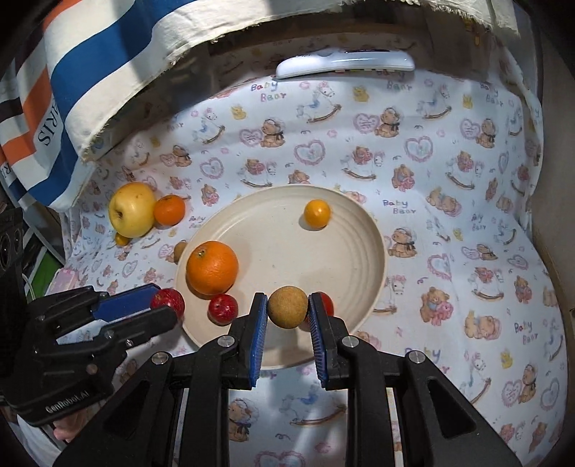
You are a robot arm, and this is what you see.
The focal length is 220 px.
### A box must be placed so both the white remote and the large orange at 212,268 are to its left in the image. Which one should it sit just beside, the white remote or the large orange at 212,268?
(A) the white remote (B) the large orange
(A) the white remote

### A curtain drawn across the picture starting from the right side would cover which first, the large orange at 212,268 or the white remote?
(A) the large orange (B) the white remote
(B) the white remote

